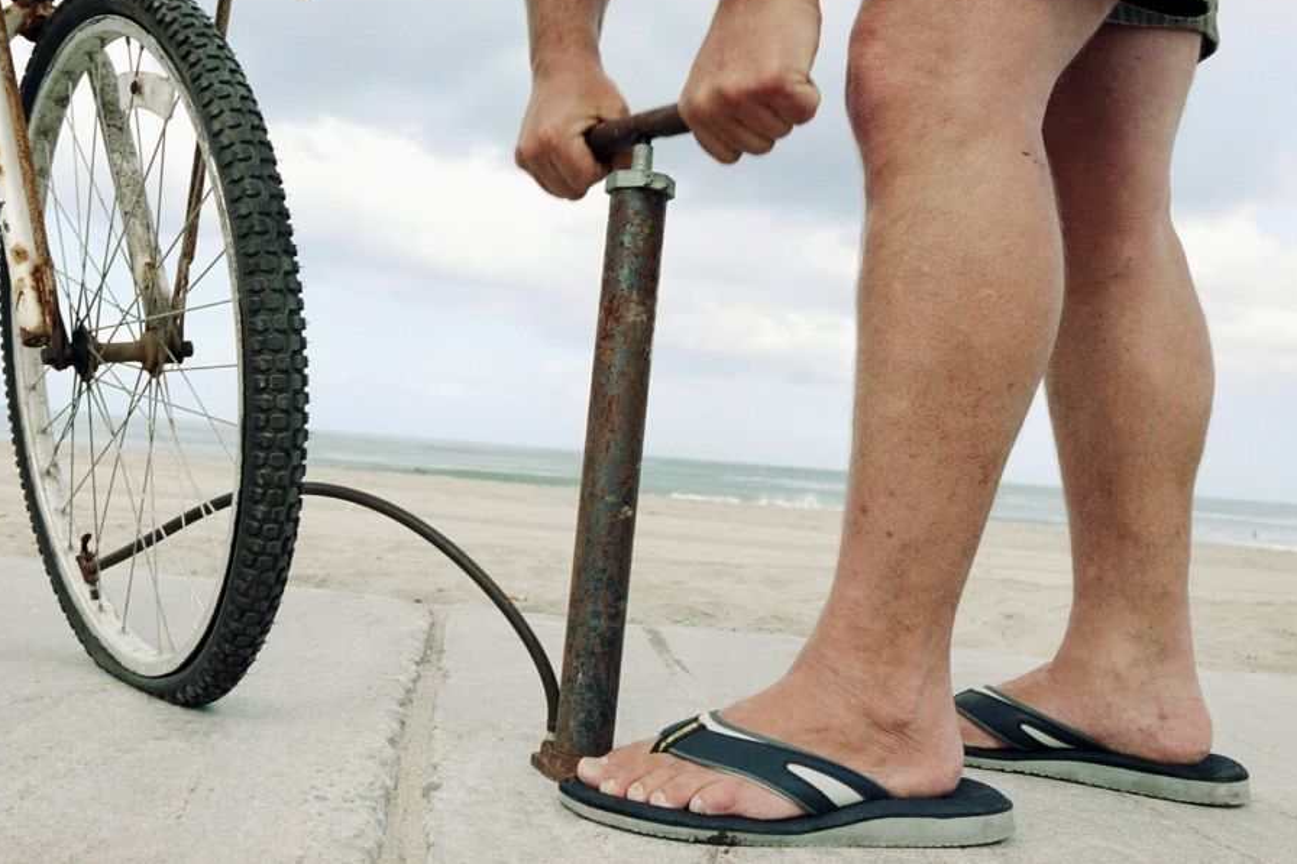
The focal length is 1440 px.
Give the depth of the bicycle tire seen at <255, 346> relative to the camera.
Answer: Maybe 114.3 cm.
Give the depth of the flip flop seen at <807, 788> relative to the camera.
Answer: Maybe 105.0 cm.
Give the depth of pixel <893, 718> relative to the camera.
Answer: Maybe 107.8 cm.
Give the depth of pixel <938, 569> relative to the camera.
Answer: Maybe 106.5 cm.
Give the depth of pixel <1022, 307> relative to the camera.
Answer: Maybe 104.8 cm.
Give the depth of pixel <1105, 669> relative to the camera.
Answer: Maybe 130.9 cm.
